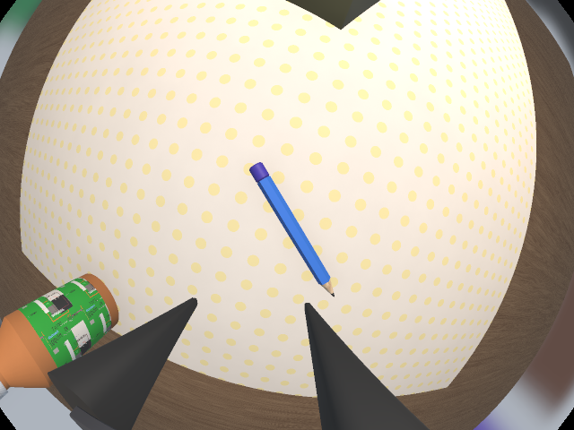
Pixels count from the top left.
The pencil at <291, 226> sits 15.1 cm from the camera.
Point <326, 76> sits 14.7 cm from the camera.
Point <105, 293> sits 15.9 cm from the camera.
